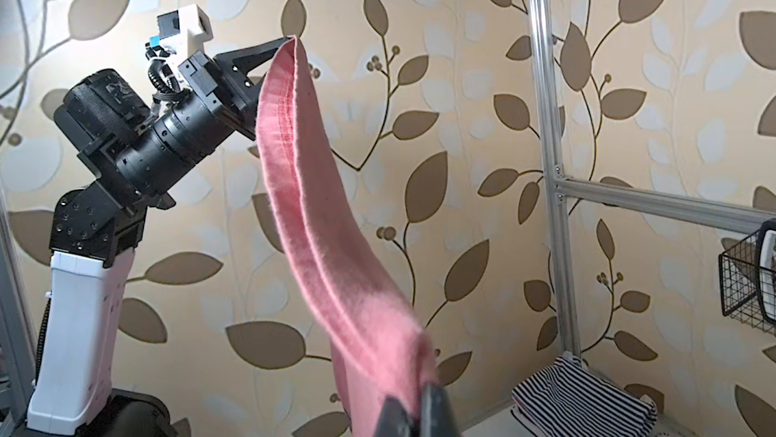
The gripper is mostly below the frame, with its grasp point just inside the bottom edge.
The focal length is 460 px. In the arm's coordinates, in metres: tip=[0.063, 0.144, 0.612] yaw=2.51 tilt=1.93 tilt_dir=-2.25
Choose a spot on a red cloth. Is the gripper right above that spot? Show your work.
Red cloth: pixel (382, 352)
Going straight down, the gripper lands at: (408, 415)
Gap right in the image ≈ -0.004 m
Gap up in the image ≈ 0.004 m
Image right, in the arm's axes = (cos(yaw), sin(yaw)) = (cos(2.51), sin(2.51)) = (-0.807, 0.590)
Image up, in the arm's axes = (-sin(yaw), cos(yaw)) = (-0.590, -0.807)
Move = gap right · image right + gap up · image up = -0.004 · (-0.807, 0.590) + 0.004 · (-0.590, -0.807) = (0.001, -0.006) m
New position = tip + move = (0.063, 0.144) + (0.001, -0.006) = (0.064, 0.138) m
Distance to move = √(0.001² + (-0.006)²) = 0.006 m
Lined up (within 0.02 m)? 0.006 < 0.02, so yes
